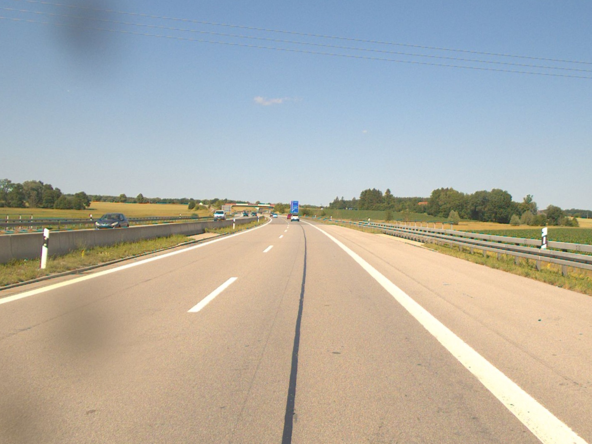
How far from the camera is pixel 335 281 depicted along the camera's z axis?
15786 mm

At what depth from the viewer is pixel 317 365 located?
695 centimetres

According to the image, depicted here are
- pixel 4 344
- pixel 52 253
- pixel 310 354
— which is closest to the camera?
pixel 310 354

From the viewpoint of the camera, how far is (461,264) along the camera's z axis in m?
21.6

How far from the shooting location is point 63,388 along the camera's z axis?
6185 millimetres

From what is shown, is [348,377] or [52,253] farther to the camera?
[52,253]

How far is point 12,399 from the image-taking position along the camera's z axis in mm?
5812

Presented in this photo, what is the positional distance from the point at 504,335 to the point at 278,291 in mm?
5821

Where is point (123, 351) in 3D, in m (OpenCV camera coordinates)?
(-1.94, 1.39, 7.81)

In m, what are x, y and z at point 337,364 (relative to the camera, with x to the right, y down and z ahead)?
(0.43, 1.40, 7.02)

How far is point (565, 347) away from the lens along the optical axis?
7965mm

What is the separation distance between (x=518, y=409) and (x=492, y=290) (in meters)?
9.02

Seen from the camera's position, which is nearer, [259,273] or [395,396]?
[395,396]

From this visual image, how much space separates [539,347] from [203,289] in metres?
7.94

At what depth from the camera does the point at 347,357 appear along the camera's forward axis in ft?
24.2

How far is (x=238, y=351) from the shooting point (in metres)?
7.80

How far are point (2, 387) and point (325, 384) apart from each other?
292 cm

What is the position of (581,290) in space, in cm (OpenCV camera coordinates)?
(606, 139, 1418)

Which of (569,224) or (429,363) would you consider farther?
(569,224)

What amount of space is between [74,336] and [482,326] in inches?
213

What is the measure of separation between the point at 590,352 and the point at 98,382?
5.30m

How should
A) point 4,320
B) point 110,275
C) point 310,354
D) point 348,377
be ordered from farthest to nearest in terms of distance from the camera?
point 110,275, point 4,320, point 310,354, point 348,377

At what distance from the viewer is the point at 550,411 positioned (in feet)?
17.5
